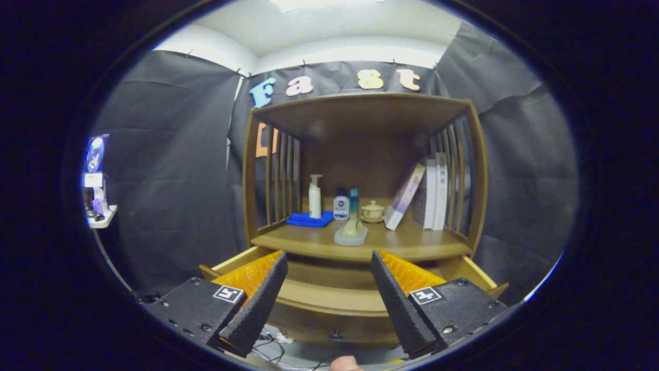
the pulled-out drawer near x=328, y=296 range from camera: 29 cm
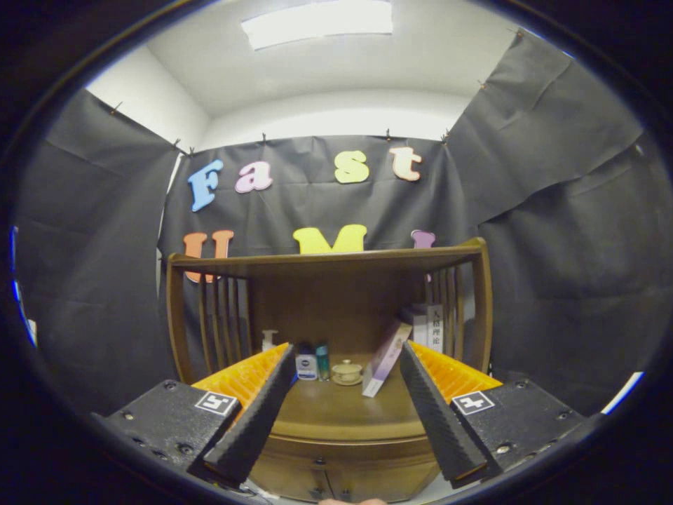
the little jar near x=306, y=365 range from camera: 58 cm
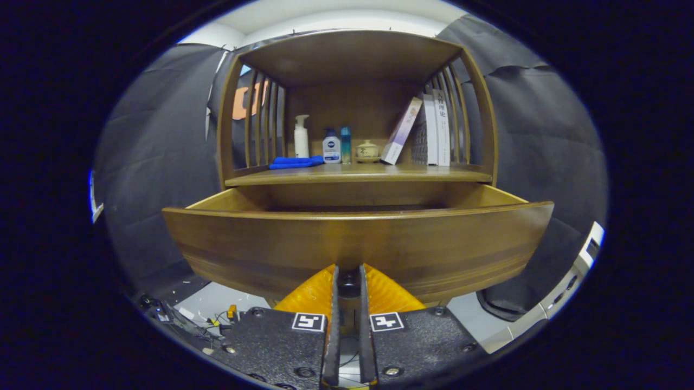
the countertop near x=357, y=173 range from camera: 29 cm
